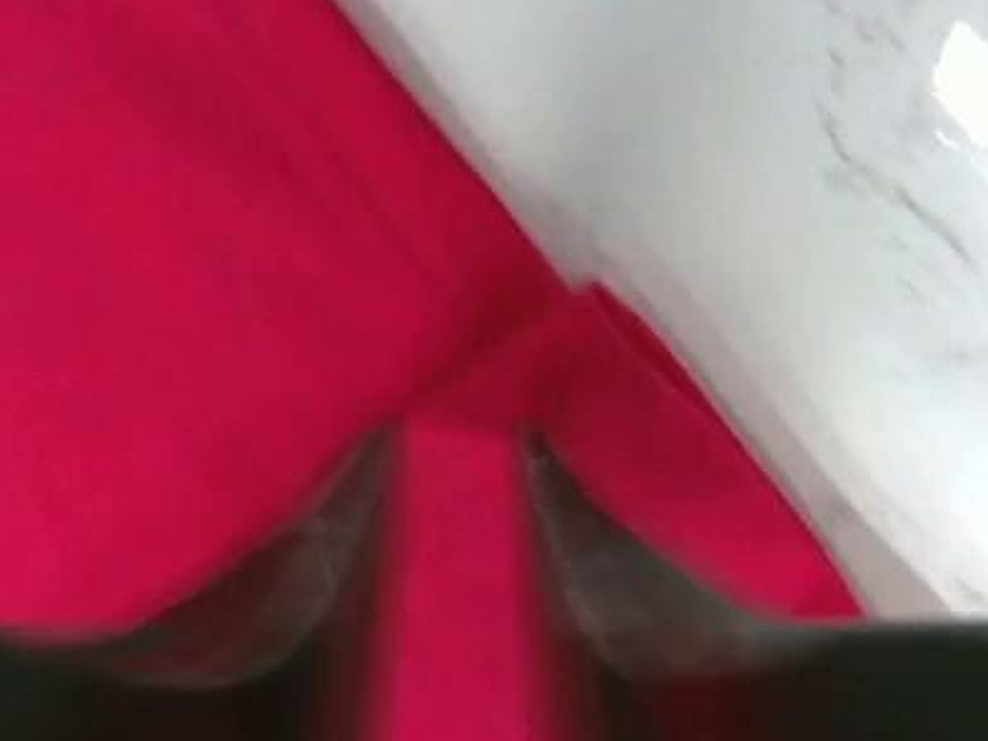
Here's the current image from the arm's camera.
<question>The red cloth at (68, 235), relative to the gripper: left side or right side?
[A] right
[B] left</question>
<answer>[B] left</answer>
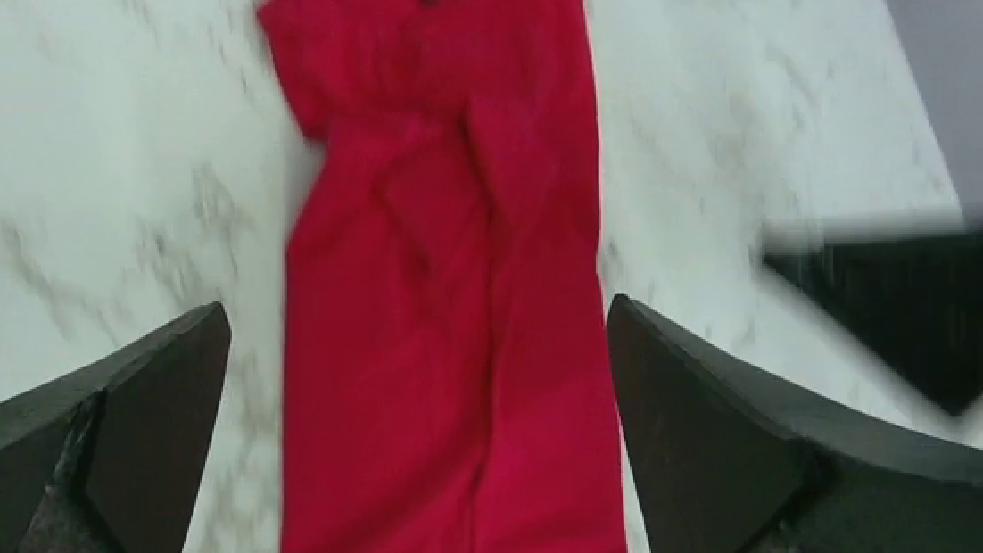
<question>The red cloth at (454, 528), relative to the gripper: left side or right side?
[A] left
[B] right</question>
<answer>[B] right</answer>
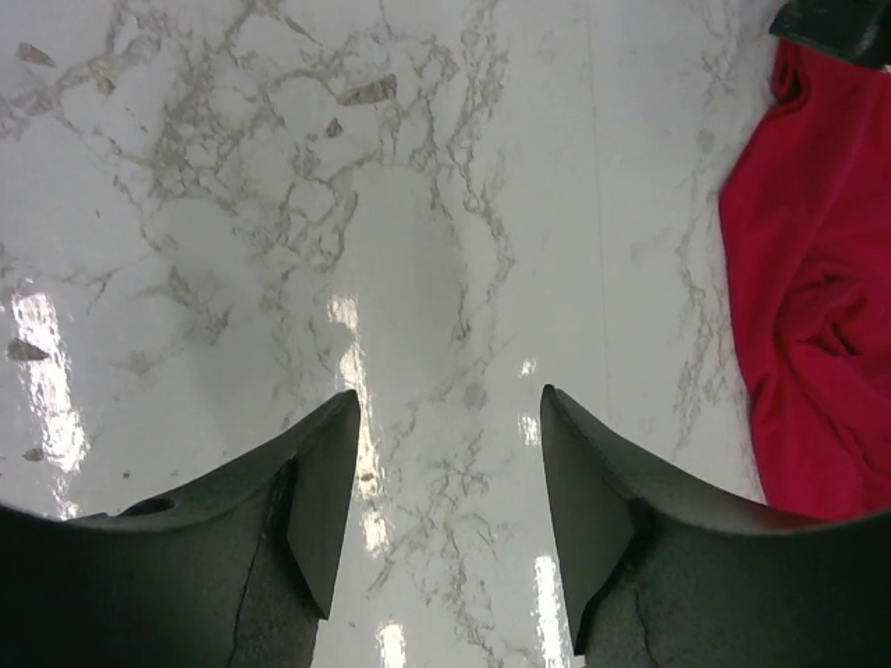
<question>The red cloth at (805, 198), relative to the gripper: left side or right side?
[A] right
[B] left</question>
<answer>[A] right</answer>
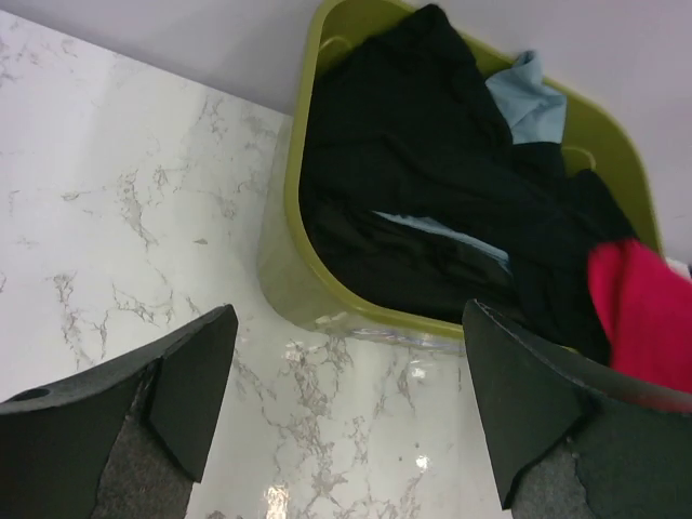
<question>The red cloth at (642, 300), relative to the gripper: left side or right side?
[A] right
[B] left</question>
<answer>[A] right</answer>
